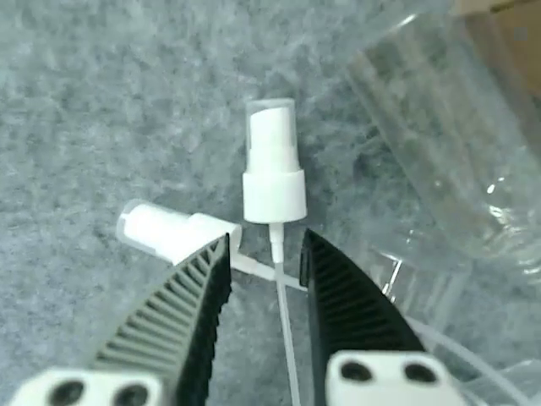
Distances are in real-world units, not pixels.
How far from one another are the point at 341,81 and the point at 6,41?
0.115 metres

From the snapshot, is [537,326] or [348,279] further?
[537,326]

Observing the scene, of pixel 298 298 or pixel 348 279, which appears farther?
pixel 298 298

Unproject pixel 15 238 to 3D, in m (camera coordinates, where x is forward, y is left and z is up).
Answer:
(0.147, 0.097, -0.012)

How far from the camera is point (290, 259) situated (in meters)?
0.152

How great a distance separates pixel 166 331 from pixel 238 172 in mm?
69

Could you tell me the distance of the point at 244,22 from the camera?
0.420 ft

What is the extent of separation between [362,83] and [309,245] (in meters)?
0.061

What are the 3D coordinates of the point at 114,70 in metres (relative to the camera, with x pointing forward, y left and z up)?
(0.131, 0.053, 0.047)

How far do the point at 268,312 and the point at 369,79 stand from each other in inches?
3.88

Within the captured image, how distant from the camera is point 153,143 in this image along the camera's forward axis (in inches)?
5.44

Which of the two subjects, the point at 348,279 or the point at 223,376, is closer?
the point at 348,279

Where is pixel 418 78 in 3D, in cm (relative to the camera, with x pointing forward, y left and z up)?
(13.6, -5.3, 4.6)

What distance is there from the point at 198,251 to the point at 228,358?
0.225ft

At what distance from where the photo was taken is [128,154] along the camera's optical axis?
0.139 m

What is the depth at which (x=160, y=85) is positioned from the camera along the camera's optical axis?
133 mm

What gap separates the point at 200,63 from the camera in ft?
0.430

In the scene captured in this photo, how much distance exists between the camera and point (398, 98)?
138mm

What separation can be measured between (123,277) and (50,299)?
3.2 cm

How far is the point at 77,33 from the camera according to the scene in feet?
0.419

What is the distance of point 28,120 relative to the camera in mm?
135
